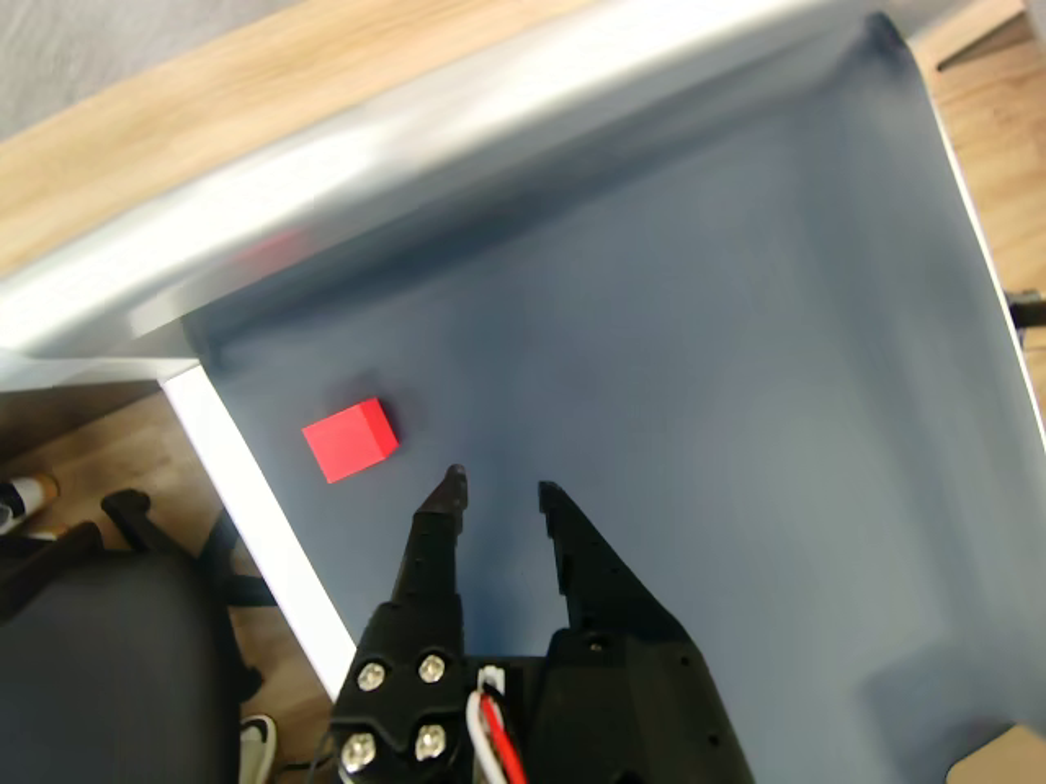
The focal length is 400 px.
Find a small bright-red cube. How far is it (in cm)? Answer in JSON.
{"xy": [353, 440], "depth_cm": 19.2}
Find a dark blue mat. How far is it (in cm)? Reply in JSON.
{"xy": [701, 325], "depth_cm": 23.6}
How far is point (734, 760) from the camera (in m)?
0.065
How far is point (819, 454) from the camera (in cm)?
24.2
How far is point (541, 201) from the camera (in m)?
0.228
